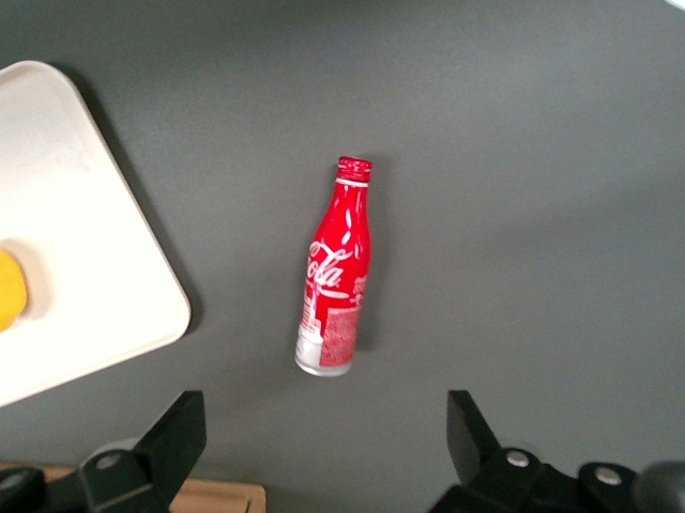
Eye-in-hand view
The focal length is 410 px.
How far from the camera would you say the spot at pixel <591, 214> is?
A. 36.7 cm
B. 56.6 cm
A
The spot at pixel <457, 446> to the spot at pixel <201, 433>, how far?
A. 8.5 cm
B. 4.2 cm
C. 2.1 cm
A
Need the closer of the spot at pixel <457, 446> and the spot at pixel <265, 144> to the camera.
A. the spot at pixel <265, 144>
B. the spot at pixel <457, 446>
B
